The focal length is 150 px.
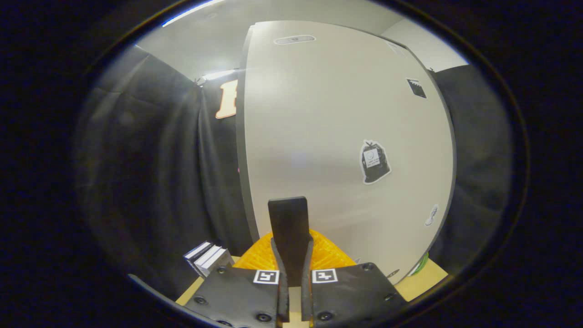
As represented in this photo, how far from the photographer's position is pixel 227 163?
0.752 metres

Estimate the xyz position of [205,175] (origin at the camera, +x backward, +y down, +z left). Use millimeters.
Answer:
(-726, 36, 506)

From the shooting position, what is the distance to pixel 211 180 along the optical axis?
73.0 centimetres

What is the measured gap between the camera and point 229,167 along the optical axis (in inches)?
29.59

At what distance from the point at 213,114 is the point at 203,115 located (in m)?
0.072

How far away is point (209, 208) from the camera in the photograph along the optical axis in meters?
0.735

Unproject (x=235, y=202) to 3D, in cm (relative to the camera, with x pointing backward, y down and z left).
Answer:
(-74.3, 19.8, 32.9)

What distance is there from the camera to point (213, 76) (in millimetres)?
783

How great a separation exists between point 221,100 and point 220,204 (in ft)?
2.409

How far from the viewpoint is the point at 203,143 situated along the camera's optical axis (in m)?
0.746

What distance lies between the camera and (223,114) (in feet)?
2.537

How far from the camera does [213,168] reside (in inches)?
28.88

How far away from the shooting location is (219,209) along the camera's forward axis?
737 millimetres

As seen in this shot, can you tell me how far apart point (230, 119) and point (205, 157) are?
0.959ft

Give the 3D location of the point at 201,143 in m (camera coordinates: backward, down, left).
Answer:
(-0.739, -0.180, 0.560)

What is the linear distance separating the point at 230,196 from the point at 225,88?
80.3cm
